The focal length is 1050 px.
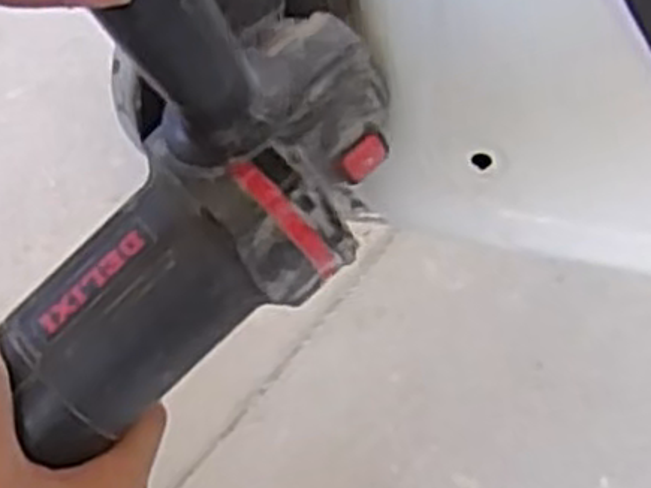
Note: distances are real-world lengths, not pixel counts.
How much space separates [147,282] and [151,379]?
1.39 inches

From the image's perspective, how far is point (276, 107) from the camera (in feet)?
1.11

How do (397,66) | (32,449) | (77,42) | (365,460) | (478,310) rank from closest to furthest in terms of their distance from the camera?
(32,449) → (397,66) → (365,460) → (478,310) → (77,42)

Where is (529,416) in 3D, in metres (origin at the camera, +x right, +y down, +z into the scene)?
(0.150, 0.128, 0.795)

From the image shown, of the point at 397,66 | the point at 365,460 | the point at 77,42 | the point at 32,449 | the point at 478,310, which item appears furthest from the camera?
the point at 77,42

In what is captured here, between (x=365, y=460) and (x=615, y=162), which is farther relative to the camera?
(x=365, y=460)

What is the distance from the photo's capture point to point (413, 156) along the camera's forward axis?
43.0 cm

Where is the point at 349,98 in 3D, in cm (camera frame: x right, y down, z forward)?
(0.8, -5.1, 36.8)

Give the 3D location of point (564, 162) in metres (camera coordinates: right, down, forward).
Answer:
(0.093, -0.032, 0.420)

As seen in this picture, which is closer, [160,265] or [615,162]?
[160,265]

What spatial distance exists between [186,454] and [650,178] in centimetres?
46.4

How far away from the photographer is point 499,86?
1.324ft

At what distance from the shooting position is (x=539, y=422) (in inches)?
31.15

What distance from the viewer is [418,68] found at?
405mm

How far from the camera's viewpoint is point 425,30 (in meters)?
0.40

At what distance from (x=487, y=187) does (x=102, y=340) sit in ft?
0.57

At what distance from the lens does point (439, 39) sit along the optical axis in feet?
1.30

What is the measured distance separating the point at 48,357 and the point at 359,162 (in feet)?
0.43

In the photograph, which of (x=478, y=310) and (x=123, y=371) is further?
(x=478, y=310)

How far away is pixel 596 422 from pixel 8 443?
554 mm

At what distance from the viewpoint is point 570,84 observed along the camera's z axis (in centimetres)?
39.8

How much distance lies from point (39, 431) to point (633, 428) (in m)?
0.55

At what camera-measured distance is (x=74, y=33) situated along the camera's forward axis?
3.613 feet
